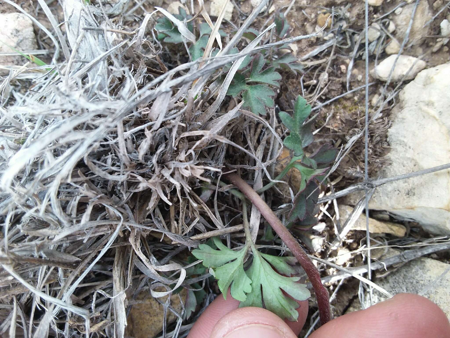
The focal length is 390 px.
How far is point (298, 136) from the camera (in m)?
0.104
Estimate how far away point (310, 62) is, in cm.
12.5
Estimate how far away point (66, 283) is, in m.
0.102
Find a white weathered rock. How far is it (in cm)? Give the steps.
Pixel: (371, 224)
Edges: (339, 215), (406, 233)
Apparent span = √((406 − 339)² + (233 − 215)²) = 69 px
Real span ≈ 2.2 cm
Distance = focal length × real span / apparent span = 390 × 2.2 / 69 = 12.4 cm
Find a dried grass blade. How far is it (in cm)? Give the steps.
Pixel: (230, 78)
Edges: (200, 123), (273, 23)
Apparent span = √((273 − 200)² + (123 − 23)²) = 124 px
Real span ≈ 3.2 cm
Distance = focal length × real span / apparent span = 390 × 3.2 / 124 = 10.1 cm
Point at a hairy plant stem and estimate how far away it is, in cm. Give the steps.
Pixel: (288, 243)
Edges: (234, 172), (330, 318)
Apparent span = √((330 − 234)² + (318 − 172)²) = 175 px
Real span ≈ 4.8 cm
Distance = focal length × real span / apparent span = 390 × 4.8 / 175 = 10.7 cm
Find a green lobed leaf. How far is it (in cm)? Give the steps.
Pixel: (255, 278)
Edges: (193, 250), (306, 298)
Apparent span = √((306 − 193)² + (298 − 250)²) = 123 px
Real span ≈ 3.3 cm
Distance = focal length × real span / apparent span = 390 × 3.3 / 123 = 10.5 cm
